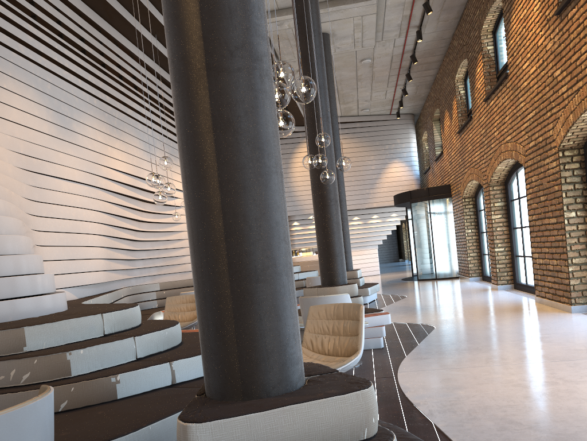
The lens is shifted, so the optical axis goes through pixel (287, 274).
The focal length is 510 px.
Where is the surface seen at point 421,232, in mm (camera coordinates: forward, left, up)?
(15323, -4062, 1302)

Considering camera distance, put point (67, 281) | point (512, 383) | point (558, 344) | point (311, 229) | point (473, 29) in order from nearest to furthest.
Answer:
point (512, 383) → point (558, 344) → point (67, 281) → point (473, 29) → point (311, 229)

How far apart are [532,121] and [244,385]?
298 inches

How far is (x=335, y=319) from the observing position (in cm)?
408

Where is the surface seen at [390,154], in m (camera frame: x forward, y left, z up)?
(19.45, -3.94, 4.63)

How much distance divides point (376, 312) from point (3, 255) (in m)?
4.25

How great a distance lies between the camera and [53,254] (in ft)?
20.8

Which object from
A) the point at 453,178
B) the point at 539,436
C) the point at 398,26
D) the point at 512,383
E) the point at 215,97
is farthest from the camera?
the point at 453,178

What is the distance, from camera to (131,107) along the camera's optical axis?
29.9 feet

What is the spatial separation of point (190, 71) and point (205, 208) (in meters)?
0.46

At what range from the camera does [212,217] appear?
1.71m

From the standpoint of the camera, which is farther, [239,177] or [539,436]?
[539,436]

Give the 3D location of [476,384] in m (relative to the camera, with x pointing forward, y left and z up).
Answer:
(4.05, -1.51, -0.87)

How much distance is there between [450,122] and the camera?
14.0 m

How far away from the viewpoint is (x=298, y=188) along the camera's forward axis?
1922 centimetres

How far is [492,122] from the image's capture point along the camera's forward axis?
9779 mm

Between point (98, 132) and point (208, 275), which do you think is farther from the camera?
point (98, 132)

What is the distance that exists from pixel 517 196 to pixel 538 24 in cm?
362

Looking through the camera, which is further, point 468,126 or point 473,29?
point 468,126

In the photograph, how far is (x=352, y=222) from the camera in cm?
2033

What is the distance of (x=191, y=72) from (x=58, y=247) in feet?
17.8

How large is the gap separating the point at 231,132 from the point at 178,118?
0.22 m

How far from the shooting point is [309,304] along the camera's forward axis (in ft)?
16.6
